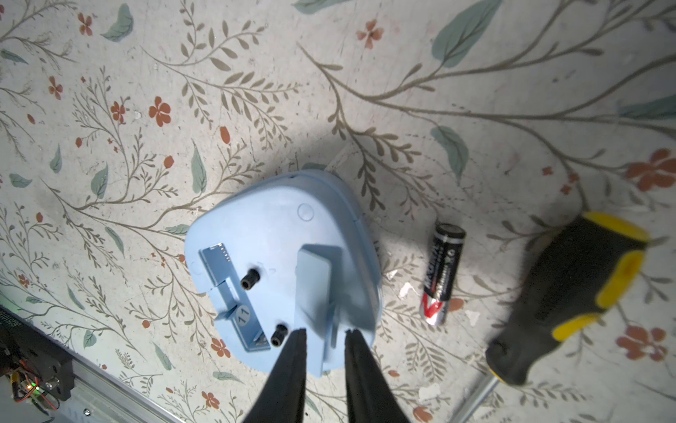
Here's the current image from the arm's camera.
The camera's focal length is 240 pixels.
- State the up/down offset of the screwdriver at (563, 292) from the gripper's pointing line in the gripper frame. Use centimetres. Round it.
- Target offset 2 cm up.
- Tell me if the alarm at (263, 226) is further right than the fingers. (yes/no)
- no
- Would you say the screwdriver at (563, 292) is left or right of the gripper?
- For the screwdriver at (563, 292), it's right.
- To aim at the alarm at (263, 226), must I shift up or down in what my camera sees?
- Up, in the camera frame.
